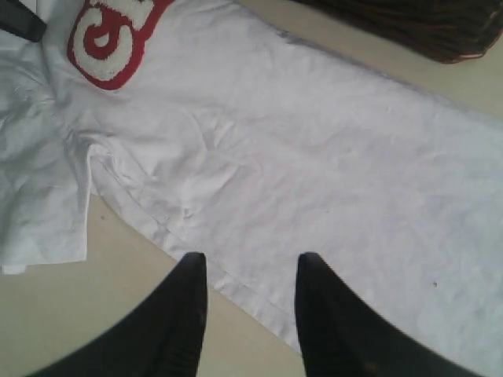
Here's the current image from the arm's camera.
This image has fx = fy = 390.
Compute the displacement from the fingertips to the wicker basket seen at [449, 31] in the end-effector frame.
Answer:
15.5 cm right, 7.0 cm up, 21.9 cm forward.
